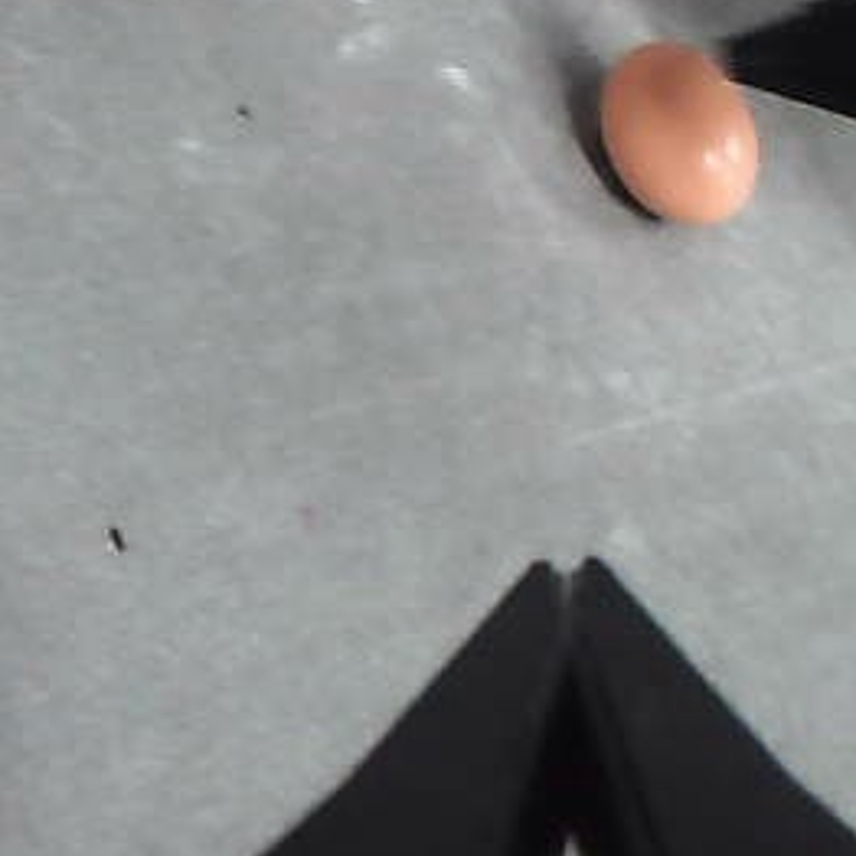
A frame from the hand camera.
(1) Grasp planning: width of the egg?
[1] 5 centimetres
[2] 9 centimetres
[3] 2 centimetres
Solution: 1
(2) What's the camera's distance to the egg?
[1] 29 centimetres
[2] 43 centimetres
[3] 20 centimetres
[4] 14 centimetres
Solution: 2
